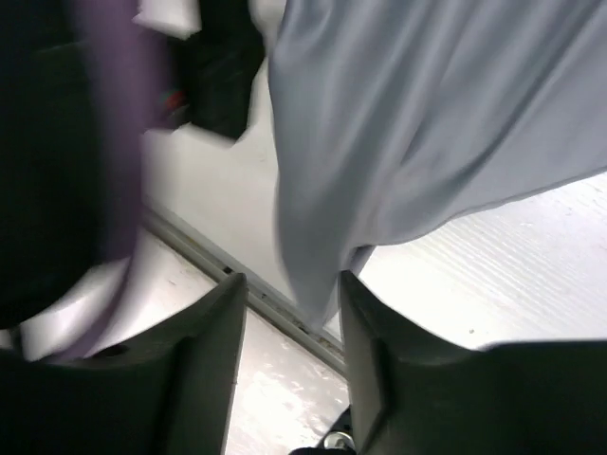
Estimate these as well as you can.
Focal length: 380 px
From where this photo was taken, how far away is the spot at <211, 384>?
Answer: roughly 8.8 centimetres
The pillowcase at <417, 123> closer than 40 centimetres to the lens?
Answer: yes
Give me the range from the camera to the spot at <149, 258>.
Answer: roughly 38.9 centimetres
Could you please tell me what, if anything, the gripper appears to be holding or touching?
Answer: A piece of grey fabric
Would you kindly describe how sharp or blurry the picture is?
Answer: Rather blurry, especially on the left
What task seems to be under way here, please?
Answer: Handling cloth, perhaps folding or moving it
